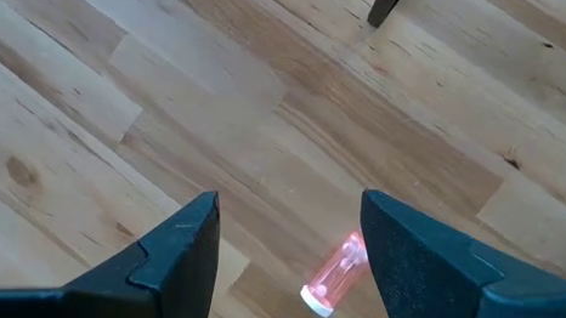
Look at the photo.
how far the point at (330, 61) from the point at (137, 179)
In centimetres, please. -> 18.1 centimeters.
What distance is the point at (514, 277) from the camera at? In centimetres, please. -> 6.5 centimeters.
In this image, which is closer: the point at (424, 35) or the point at (459, 249)? -> The point at (459, 249).
